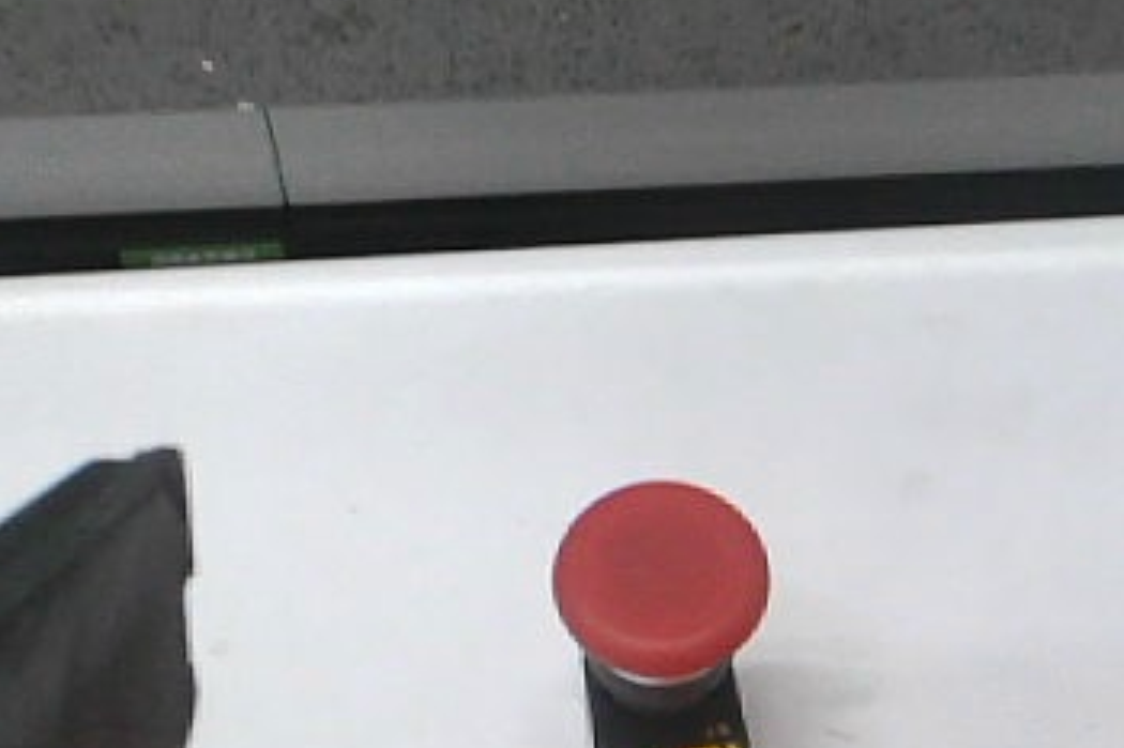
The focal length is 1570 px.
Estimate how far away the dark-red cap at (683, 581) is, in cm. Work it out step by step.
True span ≈ 3.8 cm
Edges: (553, 581), (769, 581)
Apparent span = 769 − 553 = 216 px
Distance from the camera = focal length × true span ÷ apparent span = 1570 × 3.8 ÷ 216 = 27.6 cm
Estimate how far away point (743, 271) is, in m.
0.432
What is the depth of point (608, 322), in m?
0.419
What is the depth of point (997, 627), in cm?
35.2
